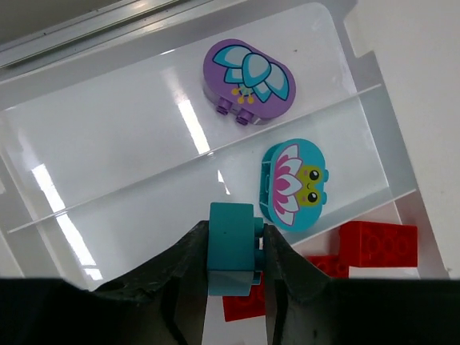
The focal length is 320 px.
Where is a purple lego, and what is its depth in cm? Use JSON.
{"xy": [250, 86], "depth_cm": 20.1}
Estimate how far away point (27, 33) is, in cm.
22.4
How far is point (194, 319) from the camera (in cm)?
10.2
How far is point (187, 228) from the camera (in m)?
0.233
